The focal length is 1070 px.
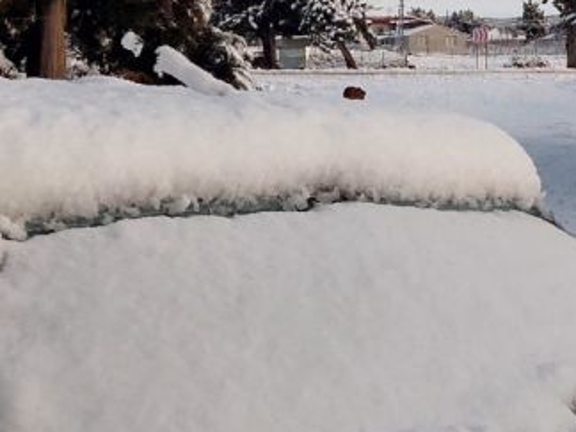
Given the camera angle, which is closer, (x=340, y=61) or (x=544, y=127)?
(x=544, y=127)

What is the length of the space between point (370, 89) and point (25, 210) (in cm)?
3038

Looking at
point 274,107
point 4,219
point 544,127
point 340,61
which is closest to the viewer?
point 4,219

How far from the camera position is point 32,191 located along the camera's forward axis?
190 cm

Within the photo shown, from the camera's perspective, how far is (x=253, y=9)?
2057 inches

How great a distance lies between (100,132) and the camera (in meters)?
2.04

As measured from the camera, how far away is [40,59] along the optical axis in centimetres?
2020

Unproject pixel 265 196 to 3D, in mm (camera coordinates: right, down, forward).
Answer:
(-46, -40, 2209)

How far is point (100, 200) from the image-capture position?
1975 mm

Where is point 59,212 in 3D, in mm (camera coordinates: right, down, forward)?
(-415, -6, 1929)

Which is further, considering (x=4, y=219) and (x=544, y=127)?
(x=544, y=127)

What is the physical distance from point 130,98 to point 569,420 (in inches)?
45.0

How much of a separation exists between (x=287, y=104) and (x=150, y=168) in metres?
0.55

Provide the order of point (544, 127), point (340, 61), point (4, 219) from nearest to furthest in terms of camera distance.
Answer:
point (4, 219)
point (544, 127)
point (340, 61)

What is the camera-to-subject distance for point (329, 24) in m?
51.1

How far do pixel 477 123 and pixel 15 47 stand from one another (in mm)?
21863

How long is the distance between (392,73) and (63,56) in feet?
70.2

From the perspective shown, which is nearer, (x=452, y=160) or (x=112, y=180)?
(x=112, y=180)

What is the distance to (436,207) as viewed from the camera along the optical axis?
8.28 ft

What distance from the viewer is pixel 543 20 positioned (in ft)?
265

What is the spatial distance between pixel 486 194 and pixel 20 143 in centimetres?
125

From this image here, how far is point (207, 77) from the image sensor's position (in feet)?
9.02

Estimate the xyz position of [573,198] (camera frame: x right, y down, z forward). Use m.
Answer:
(3.78, -0.24, 14.56)
